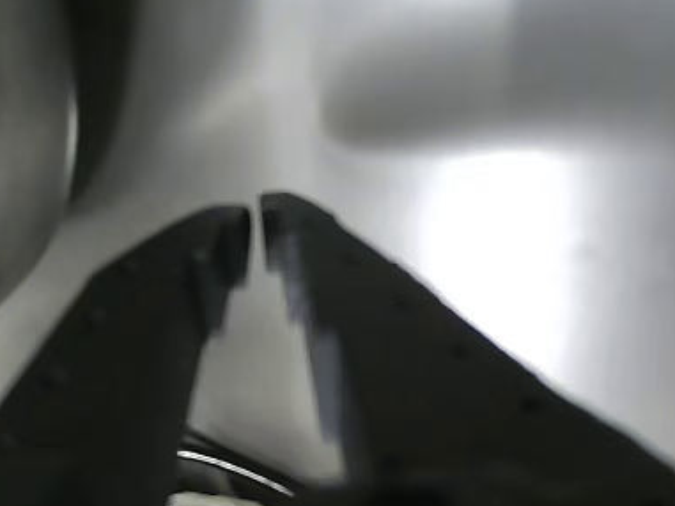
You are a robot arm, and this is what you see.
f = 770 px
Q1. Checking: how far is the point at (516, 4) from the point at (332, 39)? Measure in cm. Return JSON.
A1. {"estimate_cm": 3.4}

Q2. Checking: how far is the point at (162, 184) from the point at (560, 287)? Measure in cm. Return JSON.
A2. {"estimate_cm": 9.1}

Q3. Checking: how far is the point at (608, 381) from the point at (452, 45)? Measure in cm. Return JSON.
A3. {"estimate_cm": 7.1}

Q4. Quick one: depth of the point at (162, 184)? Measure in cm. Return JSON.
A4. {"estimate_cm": 17.1}

